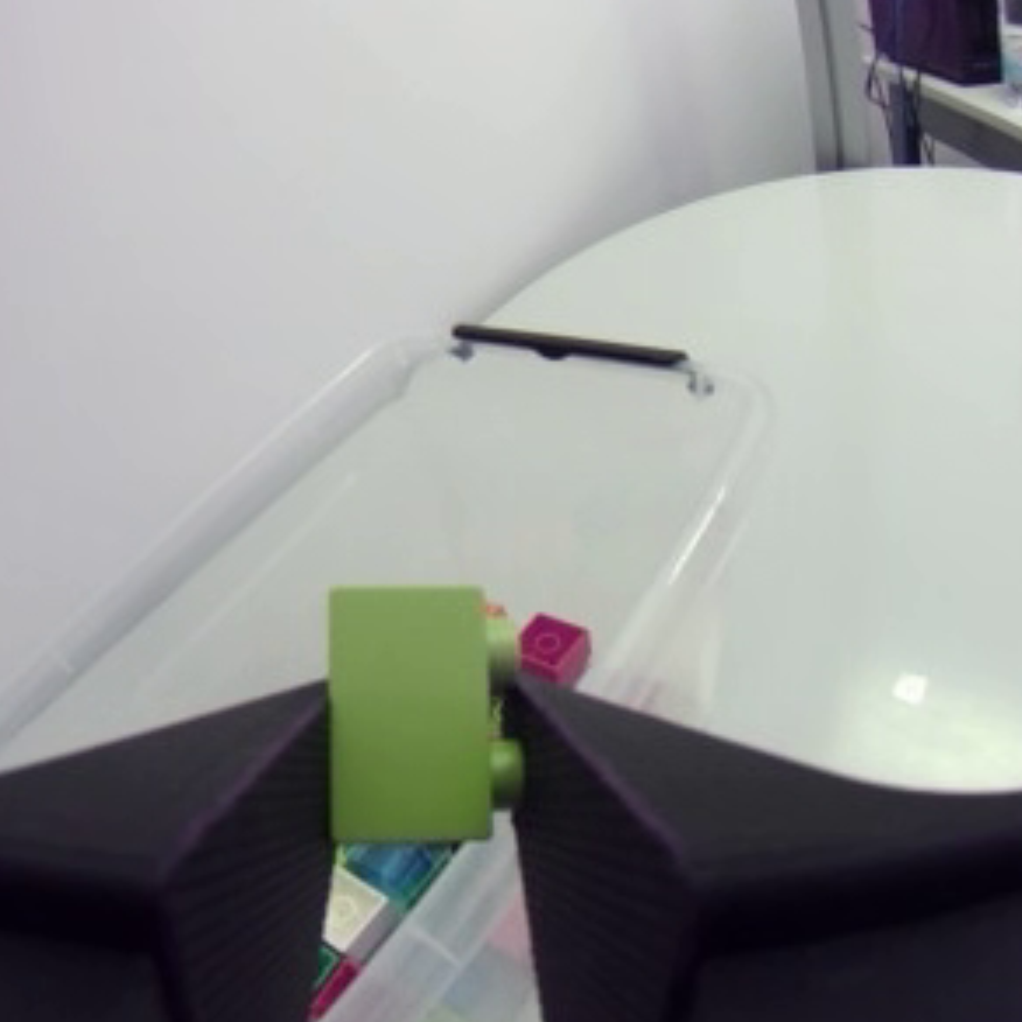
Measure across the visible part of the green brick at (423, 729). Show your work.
Physical span ≈ 3.2 cm
Endpoints: (420, 587), (426, 846)
Span in pixels = √((426 - 420)² + (846 - 587)²) = 259 px
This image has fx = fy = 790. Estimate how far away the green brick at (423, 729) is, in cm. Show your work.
Depth = focal length · physical span / span in pixels = 790 · 3.2 / 259 = 9.8 cm
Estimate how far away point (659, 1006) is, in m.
0.04
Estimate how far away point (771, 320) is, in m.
0.60
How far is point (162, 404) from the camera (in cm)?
53.7
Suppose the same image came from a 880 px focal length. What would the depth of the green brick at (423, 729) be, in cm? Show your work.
Depth = focal length · physical span / span in pixels = 880 · 3.2 / 259 = 10.9 cm
